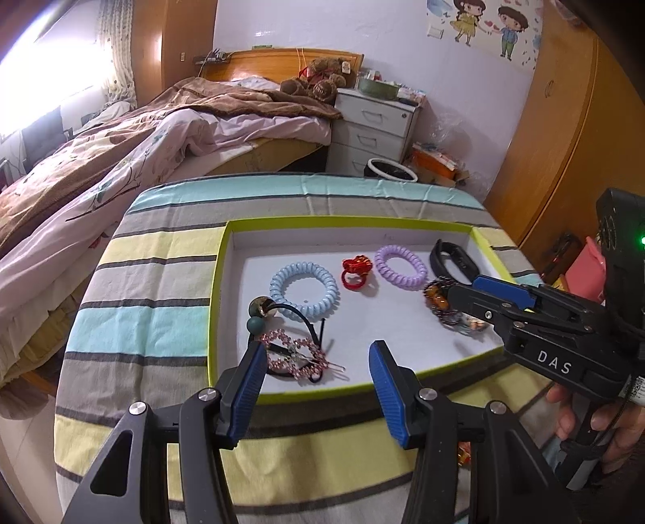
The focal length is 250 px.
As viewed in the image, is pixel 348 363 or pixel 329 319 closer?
pixel 348 363

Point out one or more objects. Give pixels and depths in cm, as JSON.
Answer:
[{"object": "pink clip", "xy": [292, 353], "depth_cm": 16.0}, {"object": "bed", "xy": [161, 133], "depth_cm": 44.8}]

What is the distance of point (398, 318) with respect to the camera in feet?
0.648

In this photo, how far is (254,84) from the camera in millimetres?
1237

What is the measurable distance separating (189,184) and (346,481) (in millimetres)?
373

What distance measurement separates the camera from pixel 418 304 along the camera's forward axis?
210 millimetres

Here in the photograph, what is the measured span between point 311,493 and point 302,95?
1490 mm

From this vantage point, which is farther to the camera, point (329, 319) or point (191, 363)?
point (329, 319)

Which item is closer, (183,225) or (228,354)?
(228,354)

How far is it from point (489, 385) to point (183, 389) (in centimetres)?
24.1

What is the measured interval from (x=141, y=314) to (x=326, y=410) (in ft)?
0.528

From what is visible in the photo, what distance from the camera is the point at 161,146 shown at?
445mm

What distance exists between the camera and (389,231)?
0.247 m

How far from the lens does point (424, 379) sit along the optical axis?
16.5 cm

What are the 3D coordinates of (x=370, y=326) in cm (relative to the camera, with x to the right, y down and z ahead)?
(4.0, 3.5, 18.9)

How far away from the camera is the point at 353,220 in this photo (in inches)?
9.19

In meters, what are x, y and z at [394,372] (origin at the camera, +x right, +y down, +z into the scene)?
(0.029, 0.036, 0.091)

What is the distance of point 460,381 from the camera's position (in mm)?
166
